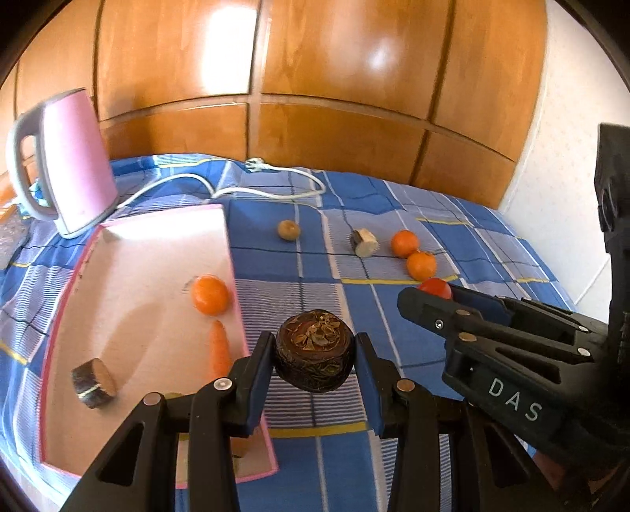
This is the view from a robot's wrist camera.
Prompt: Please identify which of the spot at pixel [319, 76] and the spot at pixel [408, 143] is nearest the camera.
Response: The spot at pixel [319, 76] is closest.

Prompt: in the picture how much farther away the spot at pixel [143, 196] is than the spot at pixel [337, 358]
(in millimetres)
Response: Something like 237 mm.

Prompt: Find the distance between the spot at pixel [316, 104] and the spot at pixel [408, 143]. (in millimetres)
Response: 226 mm

